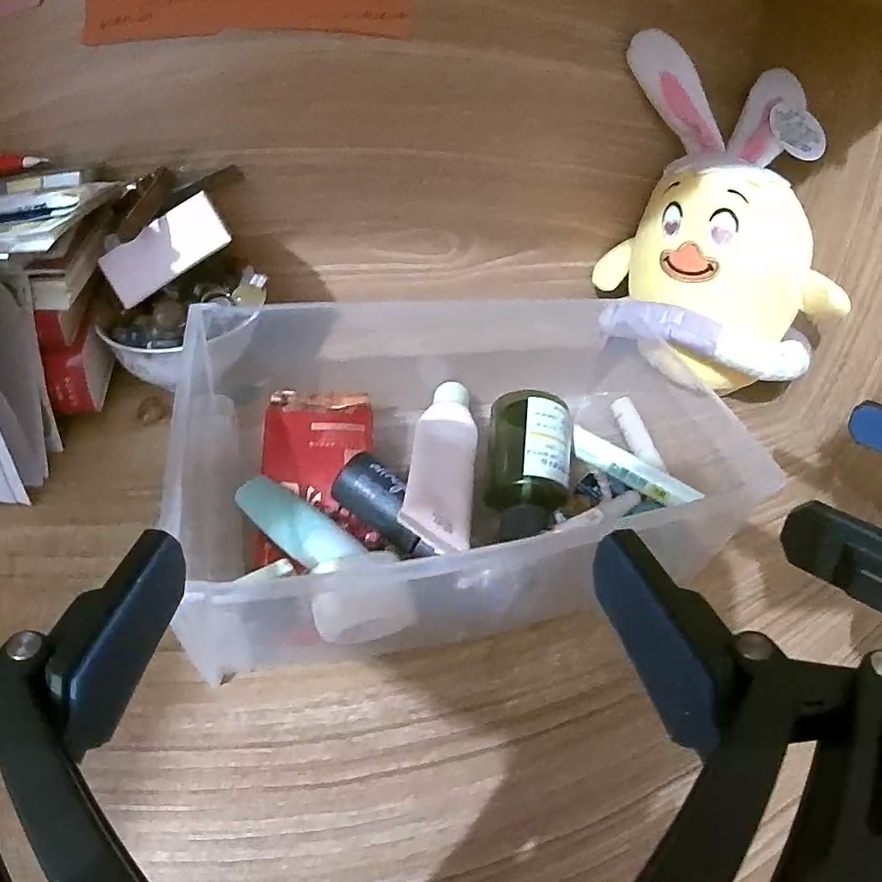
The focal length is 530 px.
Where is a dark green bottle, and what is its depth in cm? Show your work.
Location: (530, 421)
Endpoints: (487, 464), (569, 467)
Size in pixels = √((569 - 487)² + (467 - 464)²) = 82 px
Real size ≈ 3.9 cm
Distance from the camera = focal length · real size / size in pixels = 530 · 3.9 / 82 = 25.2 cm
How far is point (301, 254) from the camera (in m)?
0.361
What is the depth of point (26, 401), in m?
0.225
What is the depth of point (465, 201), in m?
0.365
